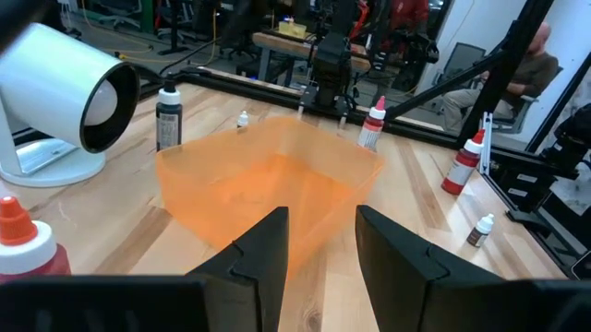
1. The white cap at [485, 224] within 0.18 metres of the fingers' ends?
no
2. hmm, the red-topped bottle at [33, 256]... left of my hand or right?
left
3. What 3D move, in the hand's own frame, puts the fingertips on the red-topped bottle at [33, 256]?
0.148 metres left; 0.041 metres down; 0.033 metres forward
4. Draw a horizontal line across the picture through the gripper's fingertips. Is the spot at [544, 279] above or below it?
below
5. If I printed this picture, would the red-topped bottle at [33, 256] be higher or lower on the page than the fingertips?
lower
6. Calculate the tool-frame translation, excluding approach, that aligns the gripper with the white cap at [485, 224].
0.241 metres right; 0.151 metres down
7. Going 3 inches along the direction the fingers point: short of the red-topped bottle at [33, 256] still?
no
